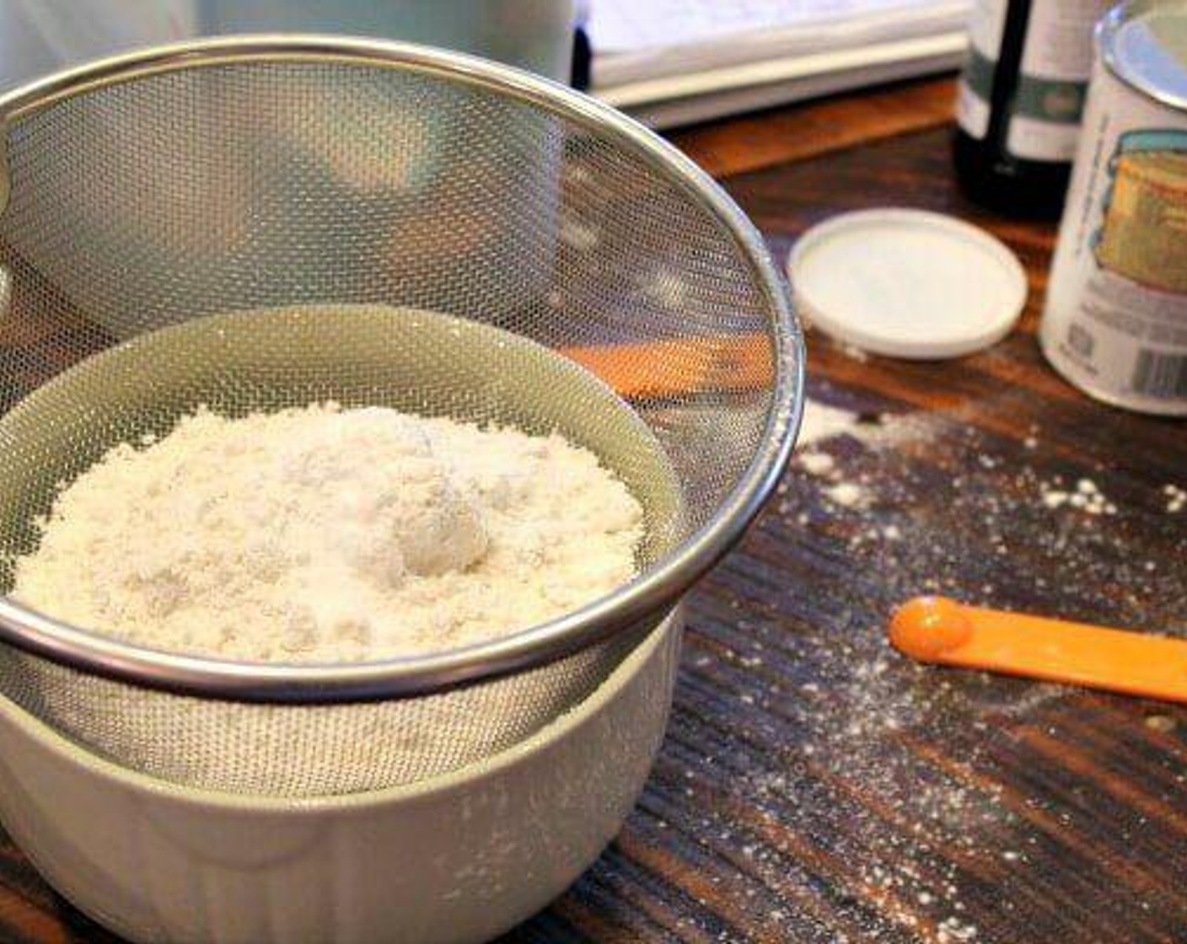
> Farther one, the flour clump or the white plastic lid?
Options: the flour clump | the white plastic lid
the white plastic lid
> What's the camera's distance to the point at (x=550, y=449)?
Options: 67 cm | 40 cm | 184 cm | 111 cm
67 cm
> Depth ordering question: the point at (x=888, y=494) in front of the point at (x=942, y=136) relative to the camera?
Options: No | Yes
Yes
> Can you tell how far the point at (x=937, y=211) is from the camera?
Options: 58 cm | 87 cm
87 cm
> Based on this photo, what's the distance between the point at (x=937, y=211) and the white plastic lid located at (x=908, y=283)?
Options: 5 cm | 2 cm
5 cm
